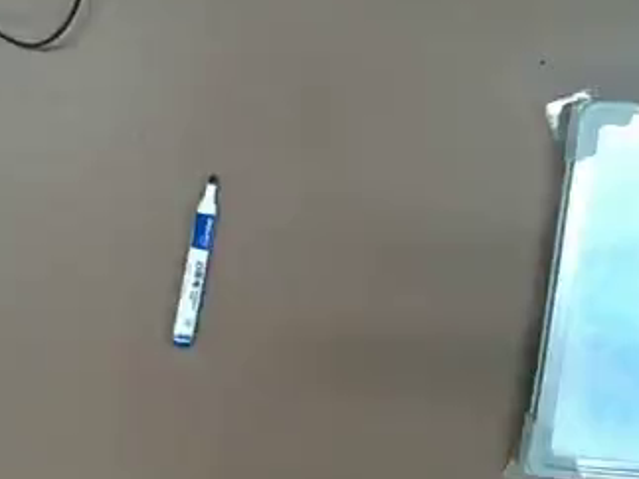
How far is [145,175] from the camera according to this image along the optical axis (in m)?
0.59

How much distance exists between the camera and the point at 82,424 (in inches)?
23.81

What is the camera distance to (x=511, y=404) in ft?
2.10

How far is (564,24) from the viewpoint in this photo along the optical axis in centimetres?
61.2

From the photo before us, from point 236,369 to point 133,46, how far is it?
0.27 metres

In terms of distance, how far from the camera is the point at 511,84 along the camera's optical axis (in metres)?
0.61

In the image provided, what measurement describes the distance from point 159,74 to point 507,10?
0.879 ft

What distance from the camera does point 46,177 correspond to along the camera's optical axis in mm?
582

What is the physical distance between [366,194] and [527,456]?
0.805ft

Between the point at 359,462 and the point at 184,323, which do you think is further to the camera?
the point at 359,462

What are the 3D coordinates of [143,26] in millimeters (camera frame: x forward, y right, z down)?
(579, -135, -163)

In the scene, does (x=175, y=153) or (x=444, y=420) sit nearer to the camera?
(x=175, y=153)

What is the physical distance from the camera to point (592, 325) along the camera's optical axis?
634 millimetres

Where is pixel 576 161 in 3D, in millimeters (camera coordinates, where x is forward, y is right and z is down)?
(615, 192, -59)

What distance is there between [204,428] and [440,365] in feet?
0.64

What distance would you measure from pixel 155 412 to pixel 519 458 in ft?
0.97

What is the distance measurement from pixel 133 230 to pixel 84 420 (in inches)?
6.38

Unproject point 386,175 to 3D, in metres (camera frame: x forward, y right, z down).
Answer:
(0.611, 0.050, -0.050)

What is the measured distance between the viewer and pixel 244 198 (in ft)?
1.97

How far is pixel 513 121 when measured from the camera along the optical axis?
616 mm
